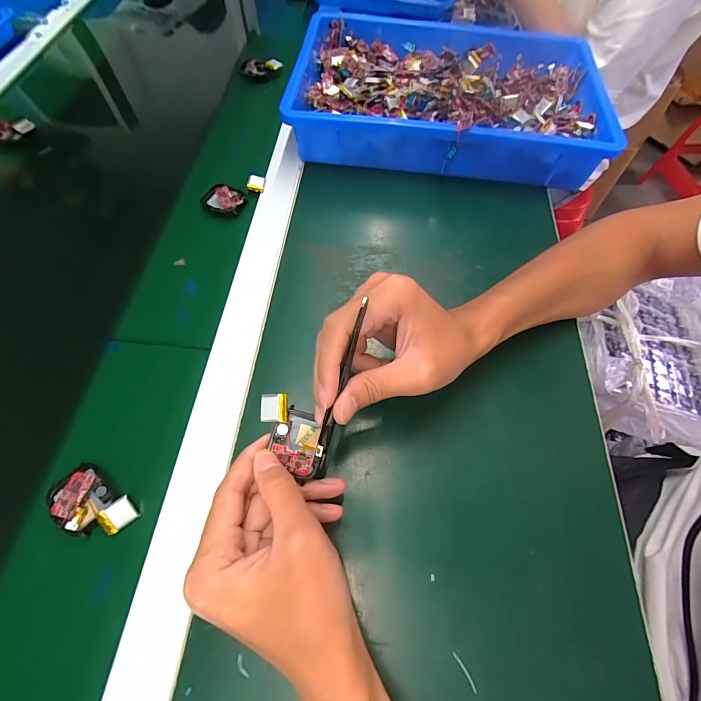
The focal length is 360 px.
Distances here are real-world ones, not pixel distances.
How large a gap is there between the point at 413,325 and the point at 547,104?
39.9 cm

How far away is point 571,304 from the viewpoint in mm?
313

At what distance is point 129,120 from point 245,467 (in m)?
2.38

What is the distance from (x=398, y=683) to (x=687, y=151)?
2015 mm

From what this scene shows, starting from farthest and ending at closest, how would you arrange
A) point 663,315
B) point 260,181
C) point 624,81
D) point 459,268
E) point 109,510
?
1. point 663,315
2. point 624,81
3. point 260,181
4. point 459,268
5. point 109,510

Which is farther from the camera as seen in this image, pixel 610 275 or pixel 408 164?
pixel 408 164

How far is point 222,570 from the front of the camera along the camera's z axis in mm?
184

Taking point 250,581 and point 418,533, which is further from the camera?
point 418,533

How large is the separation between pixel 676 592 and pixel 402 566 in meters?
0.28

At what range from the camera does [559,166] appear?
0.41 meters

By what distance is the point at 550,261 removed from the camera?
31.2 centimetres

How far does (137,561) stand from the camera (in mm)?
252

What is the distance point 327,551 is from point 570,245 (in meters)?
0.32

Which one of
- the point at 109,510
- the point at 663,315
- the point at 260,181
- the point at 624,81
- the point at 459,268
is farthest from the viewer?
the point at 663,315

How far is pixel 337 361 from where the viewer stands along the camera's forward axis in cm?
21.6

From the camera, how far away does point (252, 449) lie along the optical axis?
23.7cm

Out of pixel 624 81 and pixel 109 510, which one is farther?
pixel 624 81

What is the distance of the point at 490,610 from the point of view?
0.766 ft

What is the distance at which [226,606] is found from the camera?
7.03 inches

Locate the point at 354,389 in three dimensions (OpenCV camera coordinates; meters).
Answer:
(0.003, 0.024, 0.225)

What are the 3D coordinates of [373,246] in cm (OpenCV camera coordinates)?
(2.5, -11.1, 38.9)

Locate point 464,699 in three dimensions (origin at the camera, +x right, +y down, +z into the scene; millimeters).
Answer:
(69, 213, 213)

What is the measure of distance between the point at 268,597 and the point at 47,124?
239.9 cm
